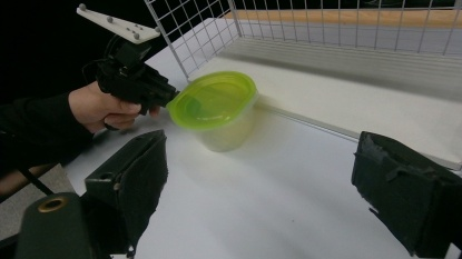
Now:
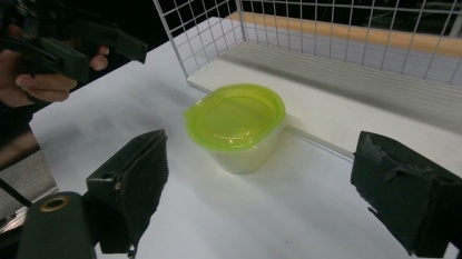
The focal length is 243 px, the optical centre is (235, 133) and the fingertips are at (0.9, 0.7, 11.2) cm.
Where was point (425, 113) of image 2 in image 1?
[420, 86]
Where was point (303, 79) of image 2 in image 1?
[298, 66]
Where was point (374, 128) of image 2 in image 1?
[369, 105]
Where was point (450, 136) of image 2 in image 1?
[446, 104]
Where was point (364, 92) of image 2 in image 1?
[358, 72]
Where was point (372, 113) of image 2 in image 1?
[366, 92]
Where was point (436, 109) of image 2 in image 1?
[431, 80]
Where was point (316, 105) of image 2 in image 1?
[312, 89]
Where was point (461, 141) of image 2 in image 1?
[458, 109]
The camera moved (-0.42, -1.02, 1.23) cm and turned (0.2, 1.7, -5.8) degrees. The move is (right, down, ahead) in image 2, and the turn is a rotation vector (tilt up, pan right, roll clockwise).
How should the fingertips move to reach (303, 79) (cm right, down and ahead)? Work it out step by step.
In image 1: (298, 66)
Lens distortion: small
Without the rotation = (298, 66) rotated by (-0.2, -1.7, 5.8) degrees = (297, 74)
Parallax in x = 297 - 303 = -6 px, too small to triangulate
Estimated depth ≈ 35.2 cm
Right of the camera = (x - centre x) · depth / focal length = (303 - 235) · 35.2 / 243 = 9.9 cm
Down from the camera = (y - centre y) · depth / focal length = (79 - 133) · 35.2 / 243 = -7.8 cm
From the fingertips = (right, down, depth) - fingertips = (9.9, -7.8, 35.2) - (0.9, 0.7, 11.2) = (9.0, -8.5, 24.0) cm
Is that point where the fingertips would close? no
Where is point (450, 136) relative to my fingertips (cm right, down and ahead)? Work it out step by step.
In image 1: (446, 104)
Lens distortion: small
Without the rotation = (446, 104) rotated by (-0.2, -1.7, 5.8) degrees = (435, 126)
Parallax in x = 435 - 450 = -15 px
Pixels from centre = 435 - 235 = 200 px
Depth = (focal length · move right - pixels from centre · move ahead) / parallax = (243 · (-0.42) - 200 · 1.23) / (-15) = (-102.06 - 246) / (-15) = -348.06 / (-15) = 23.2 cm
Right of the camera ≈ 20.7 cm
Down from the camera ≈ 0.3 cm
From the fingertips = (right, down, depth) - fingertips = (20.7, 0.3, 23.2) - (0.9, 0.7, 11.2) = (19.8, -0.4, 12.0) cm
Is that point where the fingertips would close? no
